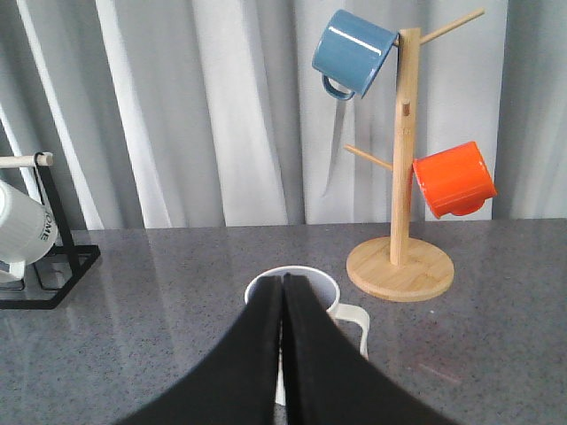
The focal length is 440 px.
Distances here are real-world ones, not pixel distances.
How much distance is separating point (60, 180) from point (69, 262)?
0.643 ft

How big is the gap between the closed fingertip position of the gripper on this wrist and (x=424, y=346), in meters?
0.373

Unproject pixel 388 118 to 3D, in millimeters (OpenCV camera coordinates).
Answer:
(153, -119, 621)

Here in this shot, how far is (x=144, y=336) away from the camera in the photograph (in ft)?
1.600

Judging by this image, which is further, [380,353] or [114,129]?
[114,129]

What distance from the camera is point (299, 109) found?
657 millimetres

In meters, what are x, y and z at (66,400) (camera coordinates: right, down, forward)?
(-0.201, 0.187, 0.414)

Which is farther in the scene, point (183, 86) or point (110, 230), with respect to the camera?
point (110, 230)

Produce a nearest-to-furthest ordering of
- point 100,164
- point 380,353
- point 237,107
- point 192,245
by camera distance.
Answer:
point 380,353 < point 237,107 < point 192,245 < point 100,164

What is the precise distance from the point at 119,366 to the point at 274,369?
418mm

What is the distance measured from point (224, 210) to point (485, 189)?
0.393 meters

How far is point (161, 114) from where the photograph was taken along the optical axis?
0.651 metres

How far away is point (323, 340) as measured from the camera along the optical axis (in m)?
0.082

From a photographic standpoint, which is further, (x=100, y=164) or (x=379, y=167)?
(x=100, y=164)

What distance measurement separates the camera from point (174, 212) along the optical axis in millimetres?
716

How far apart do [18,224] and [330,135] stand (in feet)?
1.328

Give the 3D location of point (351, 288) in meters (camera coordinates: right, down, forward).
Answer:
(0.087, 0.106, 0.538)

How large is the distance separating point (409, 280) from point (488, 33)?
1.039 ft

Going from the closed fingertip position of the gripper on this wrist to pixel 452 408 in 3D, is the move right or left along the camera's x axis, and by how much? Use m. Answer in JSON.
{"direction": "right", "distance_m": 0.144}

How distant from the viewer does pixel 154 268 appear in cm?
61.2

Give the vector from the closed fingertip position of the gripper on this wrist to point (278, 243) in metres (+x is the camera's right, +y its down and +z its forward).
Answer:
(-0.006, 0.030, 0.530)

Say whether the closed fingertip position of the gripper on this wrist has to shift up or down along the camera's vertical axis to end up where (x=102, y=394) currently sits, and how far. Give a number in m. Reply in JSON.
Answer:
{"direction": "down", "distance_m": 0.150}

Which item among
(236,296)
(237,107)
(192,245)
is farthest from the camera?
(192,245)

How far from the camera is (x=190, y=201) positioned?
723 millimetres

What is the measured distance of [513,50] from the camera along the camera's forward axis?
57.1 cm

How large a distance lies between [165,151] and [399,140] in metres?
0.361

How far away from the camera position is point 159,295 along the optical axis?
0.555 metres
